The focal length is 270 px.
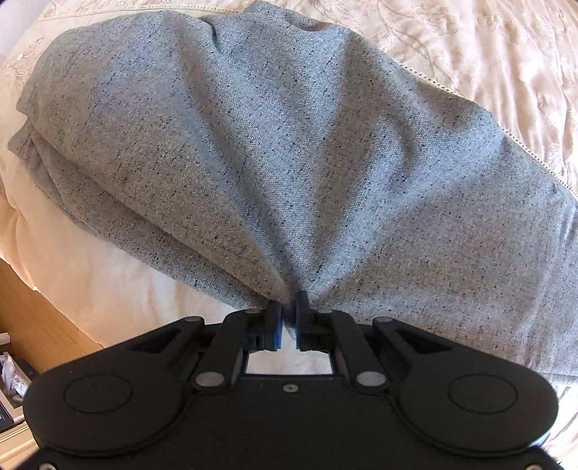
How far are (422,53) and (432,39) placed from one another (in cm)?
3.9

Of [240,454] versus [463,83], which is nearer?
[240,454]

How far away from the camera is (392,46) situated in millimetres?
242

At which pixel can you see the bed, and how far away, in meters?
[491, 62], 0.232 meters

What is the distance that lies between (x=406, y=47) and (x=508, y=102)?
0.148 m

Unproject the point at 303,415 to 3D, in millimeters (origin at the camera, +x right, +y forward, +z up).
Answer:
(3, 49, -39)

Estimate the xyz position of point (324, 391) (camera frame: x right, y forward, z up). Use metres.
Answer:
(0.008, 0.057, -0.037)

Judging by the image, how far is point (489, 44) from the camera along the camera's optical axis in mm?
234

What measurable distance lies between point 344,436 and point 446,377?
0.032 meters

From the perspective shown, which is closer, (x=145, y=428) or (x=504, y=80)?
(x=145, y=428)

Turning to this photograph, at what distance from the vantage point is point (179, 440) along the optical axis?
4.0cm

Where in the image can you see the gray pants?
(274,149)

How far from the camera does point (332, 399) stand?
2.13 inches

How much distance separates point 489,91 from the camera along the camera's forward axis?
9.10 inches

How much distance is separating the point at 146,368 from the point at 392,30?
1.226 ft

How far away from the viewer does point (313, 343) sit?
0.105 meters

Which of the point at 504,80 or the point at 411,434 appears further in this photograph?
the point at 504,80

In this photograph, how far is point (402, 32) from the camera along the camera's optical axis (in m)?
0.243

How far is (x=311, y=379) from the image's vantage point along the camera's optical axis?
61mm
